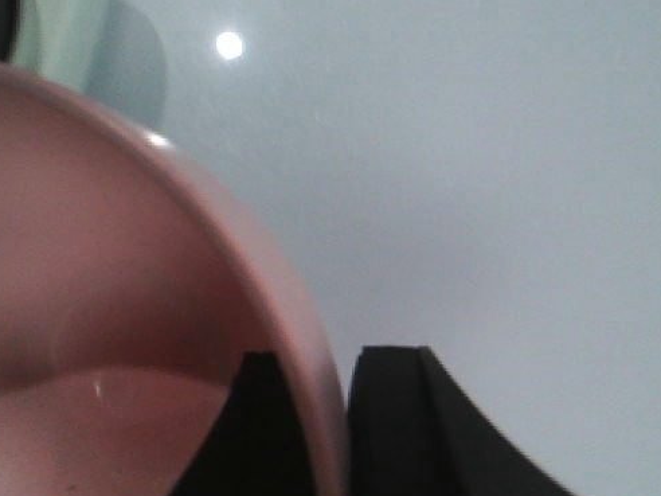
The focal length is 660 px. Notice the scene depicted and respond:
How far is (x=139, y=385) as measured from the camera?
16.0 centimetres

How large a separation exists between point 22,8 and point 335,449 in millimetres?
207

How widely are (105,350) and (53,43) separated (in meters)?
0.127

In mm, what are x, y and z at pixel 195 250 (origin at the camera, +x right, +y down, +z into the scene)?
(-31, 1, 151)

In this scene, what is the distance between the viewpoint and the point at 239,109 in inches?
11.09

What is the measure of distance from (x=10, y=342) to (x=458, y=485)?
0.395 ft

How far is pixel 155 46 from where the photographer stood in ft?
0.959

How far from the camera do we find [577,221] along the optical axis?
0.880ft

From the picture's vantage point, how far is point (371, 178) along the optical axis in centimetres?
27.0

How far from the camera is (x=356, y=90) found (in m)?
0.281

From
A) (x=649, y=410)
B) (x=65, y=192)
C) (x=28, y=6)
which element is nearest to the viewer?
(x=65, y=192)

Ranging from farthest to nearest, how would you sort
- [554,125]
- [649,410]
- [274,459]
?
1. [554,125]
2. [649,410]
3. [274,459]

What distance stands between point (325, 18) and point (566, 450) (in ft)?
0.664

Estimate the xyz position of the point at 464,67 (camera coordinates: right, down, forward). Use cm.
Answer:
(5.7, -7.7, 28.3)

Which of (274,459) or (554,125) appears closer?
(274,459)

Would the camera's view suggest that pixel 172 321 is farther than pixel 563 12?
No

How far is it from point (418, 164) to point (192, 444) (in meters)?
0.157

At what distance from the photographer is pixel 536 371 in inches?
10.15

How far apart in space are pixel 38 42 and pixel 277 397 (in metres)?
0.187

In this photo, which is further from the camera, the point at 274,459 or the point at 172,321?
the point at 172,321

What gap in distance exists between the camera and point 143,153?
0.752 feet

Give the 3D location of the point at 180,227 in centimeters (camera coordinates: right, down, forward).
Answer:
(-3.4, -0.5, 14.9)

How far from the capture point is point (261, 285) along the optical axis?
0.679ft
